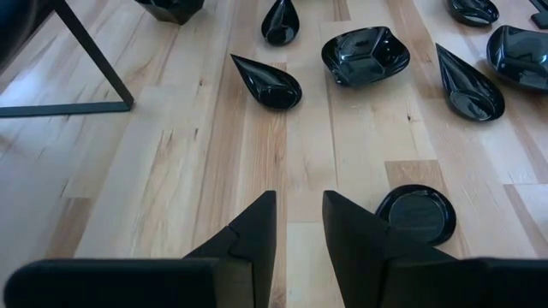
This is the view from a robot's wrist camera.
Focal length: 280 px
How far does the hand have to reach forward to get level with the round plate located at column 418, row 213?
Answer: 8.6 centimetres.
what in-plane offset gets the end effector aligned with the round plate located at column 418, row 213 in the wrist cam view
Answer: Right 9.8 centimetres, then down 5.6 centimetres.
